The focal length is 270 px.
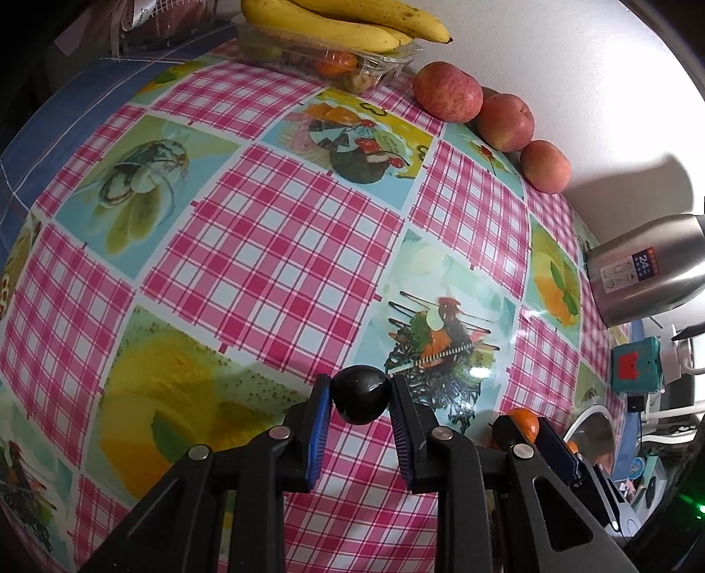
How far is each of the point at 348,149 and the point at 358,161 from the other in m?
0.014

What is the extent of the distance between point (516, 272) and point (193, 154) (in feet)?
0.886

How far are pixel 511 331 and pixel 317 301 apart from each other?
0.152 m

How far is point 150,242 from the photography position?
0.120m

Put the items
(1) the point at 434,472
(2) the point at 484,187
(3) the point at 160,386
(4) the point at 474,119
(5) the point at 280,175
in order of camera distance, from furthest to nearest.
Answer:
1. (4) the point at 474,119
2. (2) the point at 484,187
3. (5) the point at 280,175
4. (3) the point at 160,386
5. (1) the point at 434,472

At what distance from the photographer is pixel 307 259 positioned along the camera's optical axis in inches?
5.87

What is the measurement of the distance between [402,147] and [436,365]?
173 mm

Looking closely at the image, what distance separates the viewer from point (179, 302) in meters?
0.121

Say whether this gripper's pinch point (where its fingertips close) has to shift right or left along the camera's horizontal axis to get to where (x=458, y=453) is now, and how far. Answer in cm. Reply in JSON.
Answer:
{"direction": "right", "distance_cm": 2.9}

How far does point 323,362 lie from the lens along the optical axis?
0.460 ft

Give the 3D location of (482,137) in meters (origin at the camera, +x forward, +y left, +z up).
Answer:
(0.253, -0.152, 0.209)

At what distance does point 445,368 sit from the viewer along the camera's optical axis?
0.163 m

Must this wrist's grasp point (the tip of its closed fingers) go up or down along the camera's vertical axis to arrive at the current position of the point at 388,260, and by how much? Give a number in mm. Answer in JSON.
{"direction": "up", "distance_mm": 66}

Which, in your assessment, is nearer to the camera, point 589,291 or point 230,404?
point 230,404

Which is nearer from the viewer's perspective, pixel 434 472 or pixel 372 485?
pixel 434 472

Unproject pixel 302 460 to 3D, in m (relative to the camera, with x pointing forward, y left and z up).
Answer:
(0.067, 0.015, -0.043)

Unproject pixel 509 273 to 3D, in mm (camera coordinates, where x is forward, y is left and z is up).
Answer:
(202, -129, 31)

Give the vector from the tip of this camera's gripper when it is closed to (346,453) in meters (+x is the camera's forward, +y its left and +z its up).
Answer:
(0.002, 0.006, -0.043)

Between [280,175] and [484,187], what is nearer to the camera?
[280,175]

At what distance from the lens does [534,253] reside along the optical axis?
223mm

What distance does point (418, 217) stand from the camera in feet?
0.596

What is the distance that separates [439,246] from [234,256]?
5.29 inches

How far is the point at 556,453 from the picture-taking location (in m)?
0.127

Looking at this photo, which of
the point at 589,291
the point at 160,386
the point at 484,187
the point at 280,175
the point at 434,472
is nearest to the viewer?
the point at 434,472

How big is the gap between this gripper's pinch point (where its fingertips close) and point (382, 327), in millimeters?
38

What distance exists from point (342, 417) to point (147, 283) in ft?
0.408

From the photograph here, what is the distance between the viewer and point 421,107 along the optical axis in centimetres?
23.1
